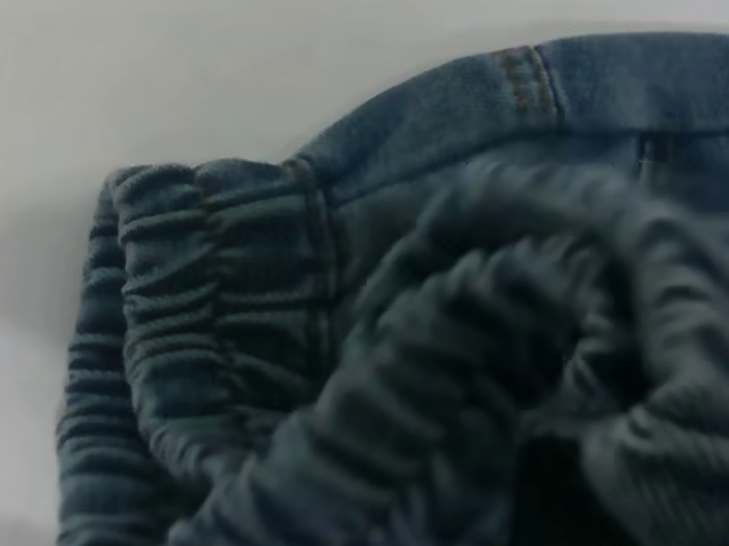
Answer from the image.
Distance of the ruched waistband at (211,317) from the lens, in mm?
190 mm
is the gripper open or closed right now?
can't tell, no gripper in view
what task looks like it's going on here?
it might be handling or folding clothes, but the photo alone doesn't make it certain.
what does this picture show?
a close, slightly blurry view of bunched-up blue fabric that looks like denim, with gathered elastic parts and stitched seams, lying on a pale surface.
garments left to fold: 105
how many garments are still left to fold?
there are 105 garments left to fold.
